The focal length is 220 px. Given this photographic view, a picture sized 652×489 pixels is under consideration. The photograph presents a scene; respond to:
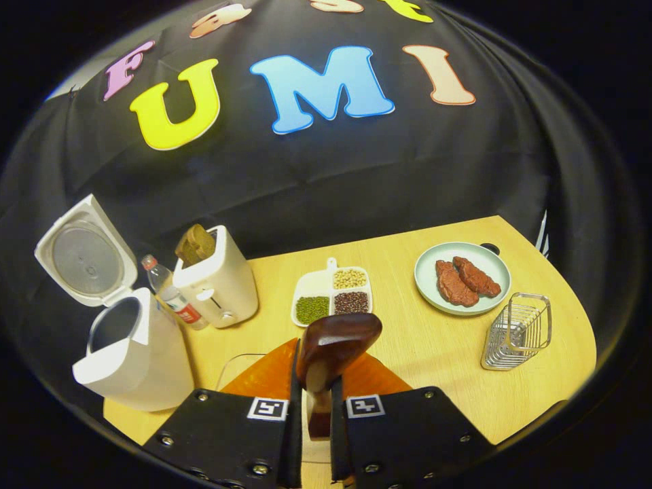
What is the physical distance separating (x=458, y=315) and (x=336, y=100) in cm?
60.6

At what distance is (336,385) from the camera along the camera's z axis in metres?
0.083

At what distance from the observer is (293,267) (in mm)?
546

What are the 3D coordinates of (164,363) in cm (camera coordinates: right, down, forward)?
(-24.7, 20.8, 21.7)

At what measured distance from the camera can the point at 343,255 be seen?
0.542 metres

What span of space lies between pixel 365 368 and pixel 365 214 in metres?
0.571

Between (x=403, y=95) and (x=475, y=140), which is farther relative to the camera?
(x=475, y=140)

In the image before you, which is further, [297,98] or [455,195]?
[455,195]

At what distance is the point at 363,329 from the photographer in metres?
0.076

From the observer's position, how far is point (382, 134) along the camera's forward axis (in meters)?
0.500

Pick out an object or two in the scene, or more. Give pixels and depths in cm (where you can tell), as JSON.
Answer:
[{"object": "small bottle", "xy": [169, 295], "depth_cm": 34.1}, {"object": "white toaster", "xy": [216, 282], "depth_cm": 34.8}, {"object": "dark wooden spoon", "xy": [337, 343], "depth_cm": 7.2}, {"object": "wooden table", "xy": [434, 346], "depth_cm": 27.9}, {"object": "white rice cooker", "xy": [132, 353]}, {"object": "wire holder", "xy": [515, 333]}]

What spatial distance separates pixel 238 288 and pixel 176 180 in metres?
0.429

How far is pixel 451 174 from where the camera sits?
22.20 inches

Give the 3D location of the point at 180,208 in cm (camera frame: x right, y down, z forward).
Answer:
(-44.1, -12.9, 55.2)

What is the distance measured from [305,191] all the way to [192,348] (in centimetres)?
53.7

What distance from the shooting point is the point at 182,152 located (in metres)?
0.462

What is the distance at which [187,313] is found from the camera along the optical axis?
14.85 inches

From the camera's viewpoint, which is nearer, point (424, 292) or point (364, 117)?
point (424, 292)
